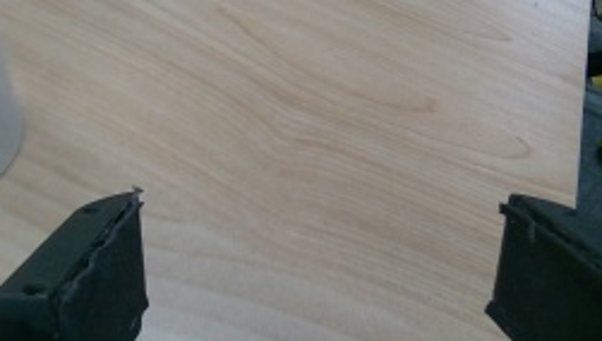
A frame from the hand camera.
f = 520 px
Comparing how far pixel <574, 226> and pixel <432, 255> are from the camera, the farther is pixel <432, 255>.
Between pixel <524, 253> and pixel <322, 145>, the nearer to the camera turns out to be pixel <524, 253>.
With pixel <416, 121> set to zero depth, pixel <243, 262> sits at -0.05 m.
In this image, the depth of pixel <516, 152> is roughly 0.21 m.
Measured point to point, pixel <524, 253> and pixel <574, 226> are 0.01 m apart.
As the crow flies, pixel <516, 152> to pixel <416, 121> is 0.04 m.
